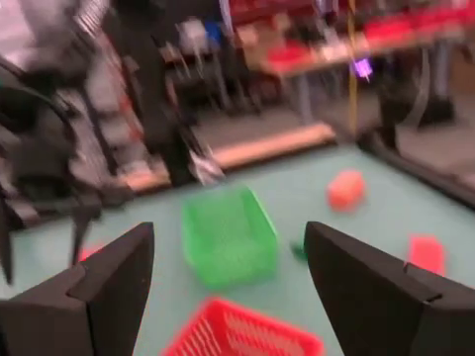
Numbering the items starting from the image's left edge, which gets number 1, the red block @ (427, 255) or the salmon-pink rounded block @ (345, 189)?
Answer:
the salmon-pink rounded block
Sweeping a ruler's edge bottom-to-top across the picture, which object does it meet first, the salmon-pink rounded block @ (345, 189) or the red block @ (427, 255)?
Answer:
the red block
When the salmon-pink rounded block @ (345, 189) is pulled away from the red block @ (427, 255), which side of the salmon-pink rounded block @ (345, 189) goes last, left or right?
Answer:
right
